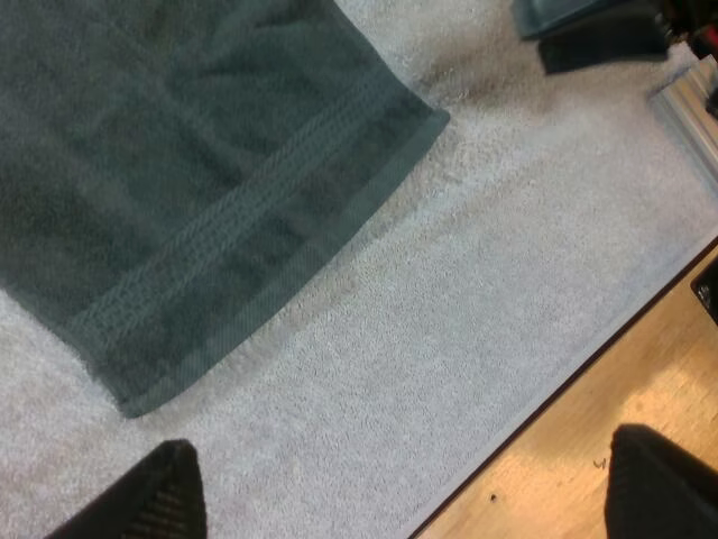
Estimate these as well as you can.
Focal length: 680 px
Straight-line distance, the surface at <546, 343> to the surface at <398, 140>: 17 centimeters.
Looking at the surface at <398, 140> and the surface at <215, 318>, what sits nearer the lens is the surface at <215, 318>.
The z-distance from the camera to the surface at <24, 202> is 35 centimeters.
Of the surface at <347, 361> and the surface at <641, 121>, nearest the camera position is the surface at <347, 361>.
